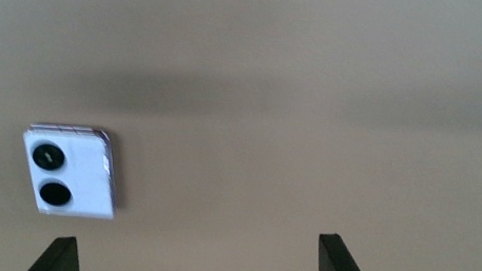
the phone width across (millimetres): 74
